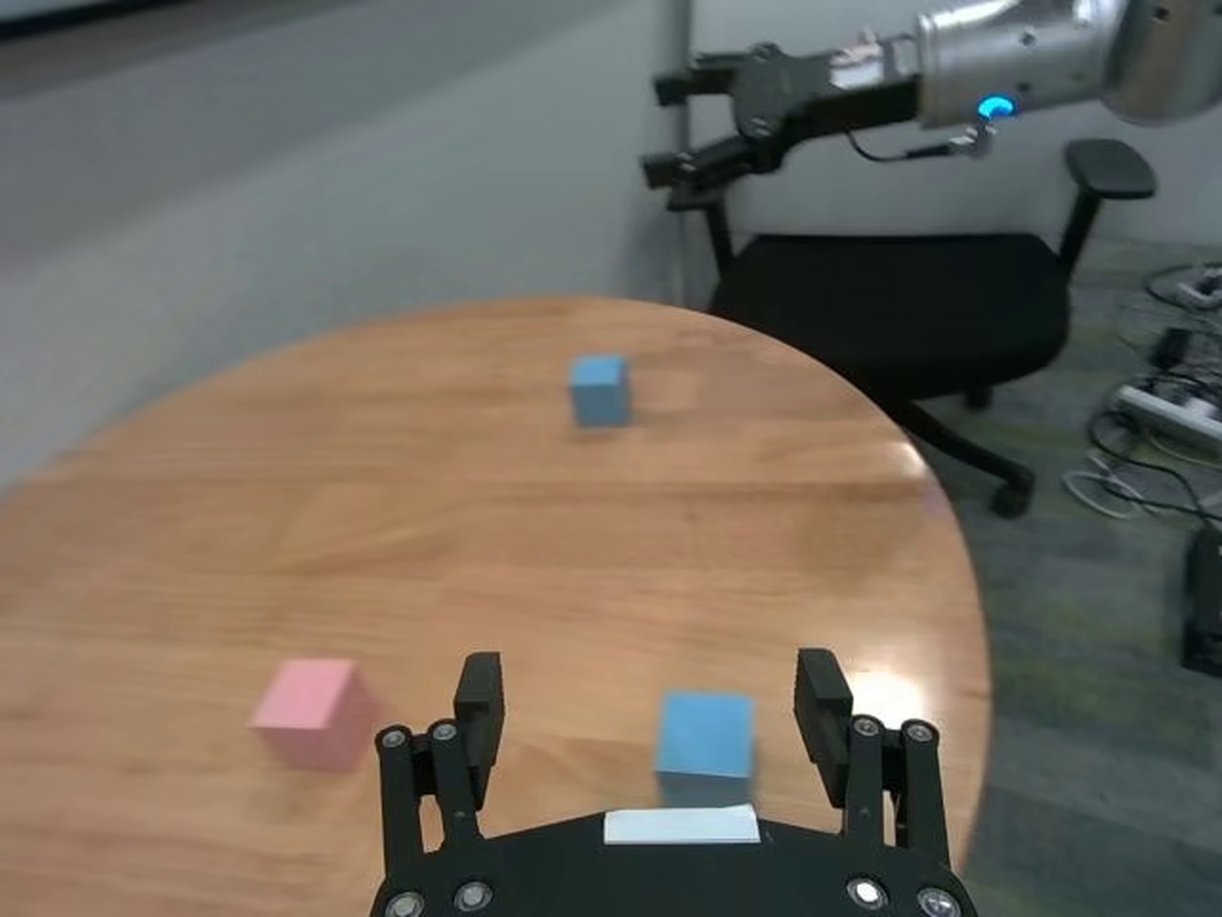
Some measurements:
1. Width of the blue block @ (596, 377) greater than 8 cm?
No.
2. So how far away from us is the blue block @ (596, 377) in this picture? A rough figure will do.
43 cm.
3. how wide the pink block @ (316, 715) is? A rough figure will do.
4 cm.
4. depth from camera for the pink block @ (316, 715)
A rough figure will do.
27 cm.
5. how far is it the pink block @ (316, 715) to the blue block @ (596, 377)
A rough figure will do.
23 cm.
